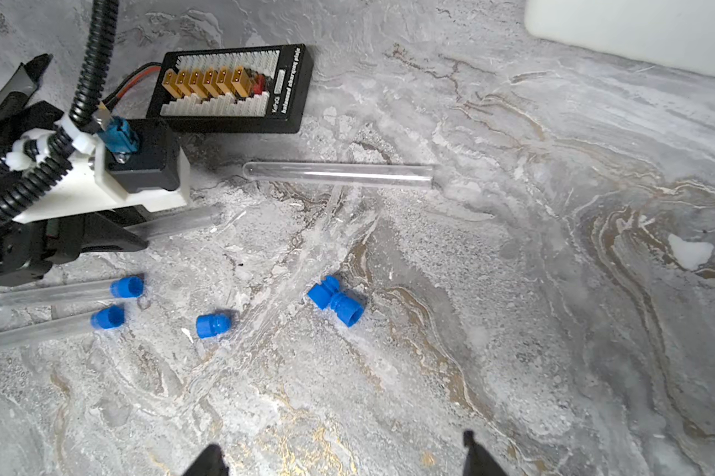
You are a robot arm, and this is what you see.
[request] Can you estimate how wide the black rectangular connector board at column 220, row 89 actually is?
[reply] About 7.2 centimetres.
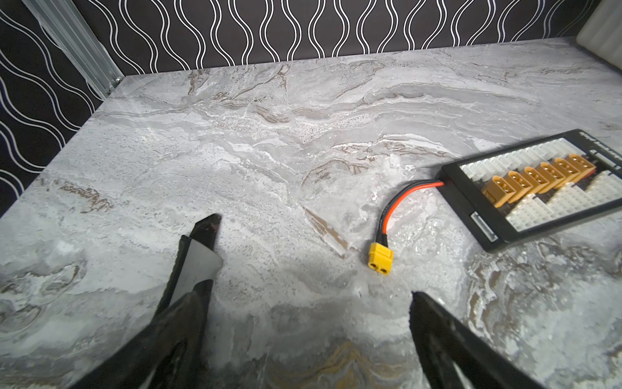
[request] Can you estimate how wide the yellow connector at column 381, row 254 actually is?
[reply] About 1.6 centimetres.
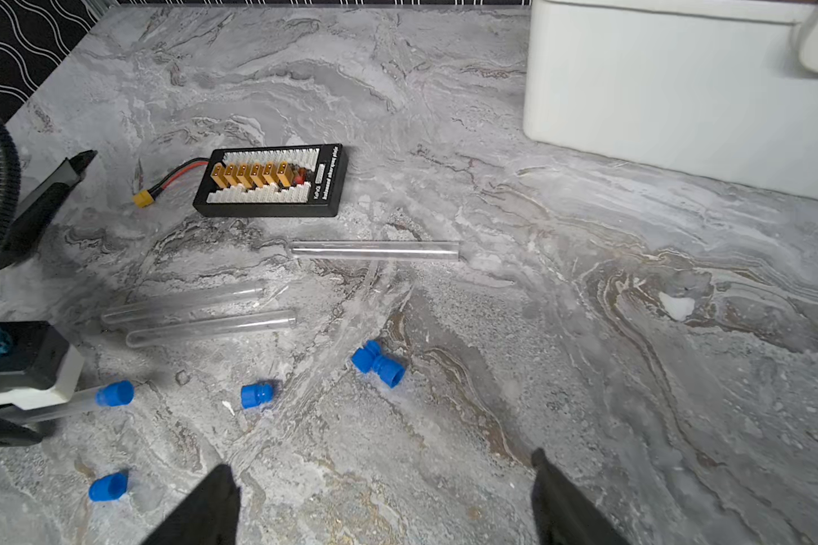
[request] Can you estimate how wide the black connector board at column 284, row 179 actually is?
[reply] About 6.9 centimetres.
